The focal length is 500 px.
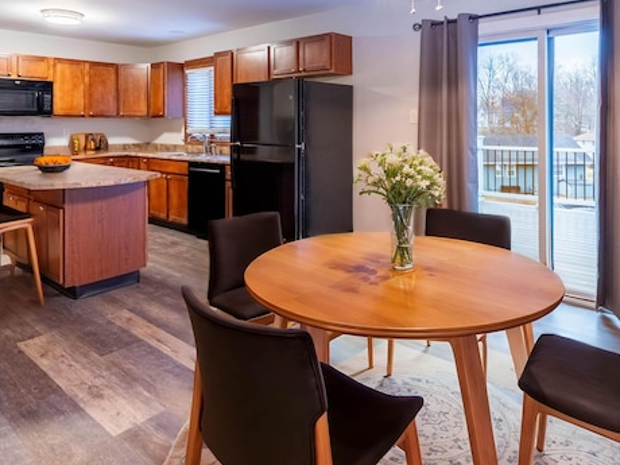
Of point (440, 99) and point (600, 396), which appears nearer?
point (600, 396)

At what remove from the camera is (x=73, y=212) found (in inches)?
144

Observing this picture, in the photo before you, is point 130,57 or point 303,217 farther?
point 130,57

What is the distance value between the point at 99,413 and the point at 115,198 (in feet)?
6.66

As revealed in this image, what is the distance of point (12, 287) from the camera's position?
160 inches

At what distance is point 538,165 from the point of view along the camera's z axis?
3.72 meters

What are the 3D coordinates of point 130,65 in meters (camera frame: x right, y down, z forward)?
(-2.45, -2.28, 6.87)

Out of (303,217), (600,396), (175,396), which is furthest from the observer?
(303,217)

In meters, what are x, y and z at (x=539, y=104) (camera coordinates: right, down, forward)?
(1.72, -0.96, 3.68)

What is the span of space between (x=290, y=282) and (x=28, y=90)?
18.6 ft

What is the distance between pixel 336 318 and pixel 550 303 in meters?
0.65

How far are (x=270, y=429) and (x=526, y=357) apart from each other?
4.63 feet

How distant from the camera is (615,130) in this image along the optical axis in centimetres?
313

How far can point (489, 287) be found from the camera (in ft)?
5.40

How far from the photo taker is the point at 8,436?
2.09 metres

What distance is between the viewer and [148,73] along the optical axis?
6.88m

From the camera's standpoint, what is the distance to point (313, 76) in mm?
4934

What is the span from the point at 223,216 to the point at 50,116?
2751 mm

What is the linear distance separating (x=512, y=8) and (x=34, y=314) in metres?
4.06

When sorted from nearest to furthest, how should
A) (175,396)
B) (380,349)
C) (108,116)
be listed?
(175,396), (380,349), (108,116)

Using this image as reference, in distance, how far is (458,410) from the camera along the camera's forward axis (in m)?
2.24

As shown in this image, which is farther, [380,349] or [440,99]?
[440,99]

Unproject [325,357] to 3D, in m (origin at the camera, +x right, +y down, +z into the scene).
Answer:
(0.06, 0.48, 1.91)
